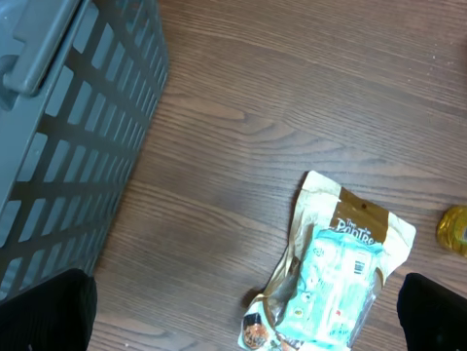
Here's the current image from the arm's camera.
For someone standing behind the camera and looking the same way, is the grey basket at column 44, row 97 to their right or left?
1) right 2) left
2
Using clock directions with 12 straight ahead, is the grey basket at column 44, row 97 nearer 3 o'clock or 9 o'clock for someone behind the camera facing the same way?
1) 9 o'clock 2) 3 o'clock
1
